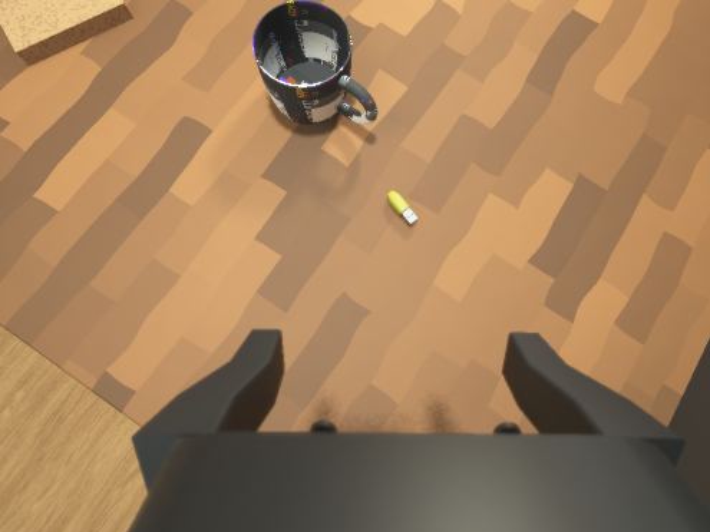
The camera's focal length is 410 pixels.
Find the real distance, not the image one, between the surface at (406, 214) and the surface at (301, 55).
approximately 17.7 centimeters
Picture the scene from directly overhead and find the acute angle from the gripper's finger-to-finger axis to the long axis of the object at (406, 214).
approximately 51 degrees
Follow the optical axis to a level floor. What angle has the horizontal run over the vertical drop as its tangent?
approximately 13 degrees
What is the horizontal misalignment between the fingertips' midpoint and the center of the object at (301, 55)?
approximately 24.2 centimeters
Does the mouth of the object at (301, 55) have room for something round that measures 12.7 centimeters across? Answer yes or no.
no
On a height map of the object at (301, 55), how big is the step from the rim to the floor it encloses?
approximately 6.1 centimeters
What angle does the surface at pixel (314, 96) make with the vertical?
approximately 1 degree
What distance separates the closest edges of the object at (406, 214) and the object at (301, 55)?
approximately 5.8 centimeters
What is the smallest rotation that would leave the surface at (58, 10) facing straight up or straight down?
approximately 0 degrees
